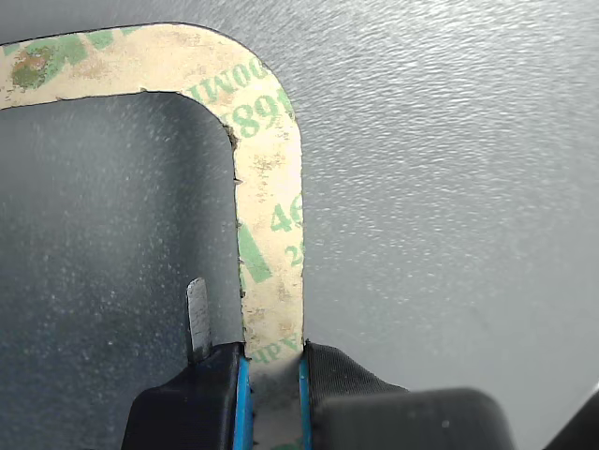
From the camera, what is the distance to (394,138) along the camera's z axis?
0.140 metres

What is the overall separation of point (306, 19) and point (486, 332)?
97 mm

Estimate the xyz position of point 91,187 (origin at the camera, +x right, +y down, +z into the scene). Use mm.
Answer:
(-47, -11, 132)

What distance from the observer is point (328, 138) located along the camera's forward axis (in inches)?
5.40

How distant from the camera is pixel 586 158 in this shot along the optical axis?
15.2 centimetres

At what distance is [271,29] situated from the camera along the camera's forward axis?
0.123 m

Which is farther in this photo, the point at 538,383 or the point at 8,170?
the point at 538,383

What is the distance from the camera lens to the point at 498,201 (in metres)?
0.153

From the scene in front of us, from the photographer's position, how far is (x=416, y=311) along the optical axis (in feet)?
0.535

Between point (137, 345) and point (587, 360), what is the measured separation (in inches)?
5.32

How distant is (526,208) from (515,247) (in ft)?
0.037

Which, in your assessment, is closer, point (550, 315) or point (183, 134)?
point (183, 134)

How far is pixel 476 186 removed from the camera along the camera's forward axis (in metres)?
0.150

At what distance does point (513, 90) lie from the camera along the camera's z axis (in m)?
0.139

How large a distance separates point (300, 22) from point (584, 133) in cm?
7.8

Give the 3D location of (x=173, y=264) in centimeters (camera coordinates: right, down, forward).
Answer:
(-3.1, 0.6, 14.4)

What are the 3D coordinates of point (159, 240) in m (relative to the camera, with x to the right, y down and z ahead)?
(-0.033, 0.000, 0.140)

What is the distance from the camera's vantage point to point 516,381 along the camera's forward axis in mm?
181

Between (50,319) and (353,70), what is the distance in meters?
0.092

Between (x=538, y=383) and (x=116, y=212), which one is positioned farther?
(x=538, y=383)

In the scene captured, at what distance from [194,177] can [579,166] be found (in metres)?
0.096
